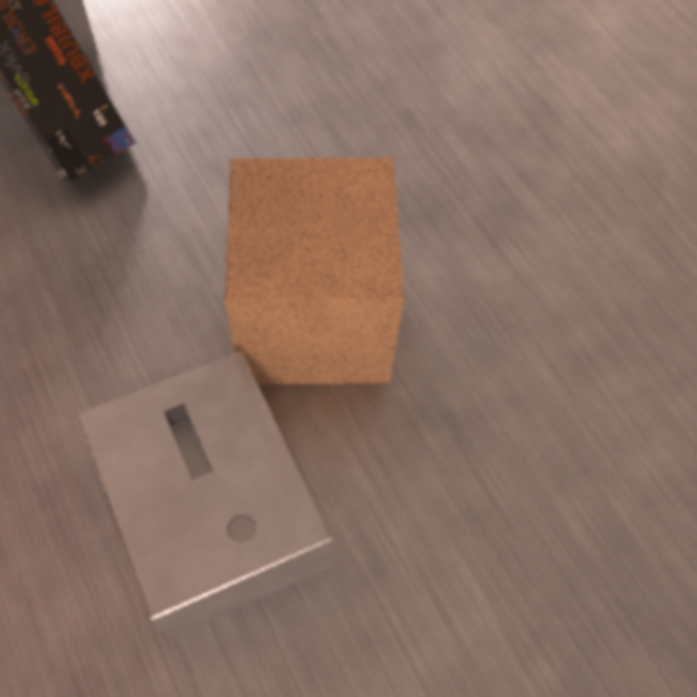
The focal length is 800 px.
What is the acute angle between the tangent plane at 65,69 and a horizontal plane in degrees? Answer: 46 deg
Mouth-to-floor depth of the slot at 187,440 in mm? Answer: 16 mm
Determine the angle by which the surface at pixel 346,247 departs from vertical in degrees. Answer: 90 deg
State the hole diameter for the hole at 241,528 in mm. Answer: 12 mm
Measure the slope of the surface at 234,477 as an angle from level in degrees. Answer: 0 deg
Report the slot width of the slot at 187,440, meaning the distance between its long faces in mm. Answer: 10 mm
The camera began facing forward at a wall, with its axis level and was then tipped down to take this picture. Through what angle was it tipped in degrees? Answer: 60 deg
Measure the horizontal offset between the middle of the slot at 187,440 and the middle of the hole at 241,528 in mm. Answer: 47 mm
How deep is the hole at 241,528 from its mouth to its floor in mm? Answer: 4 mm
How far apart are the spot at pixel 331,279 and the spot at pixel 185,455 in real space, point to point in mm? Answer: 103 mm
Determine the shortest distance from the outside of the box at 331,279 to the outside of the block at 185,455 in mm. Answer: 4 mm
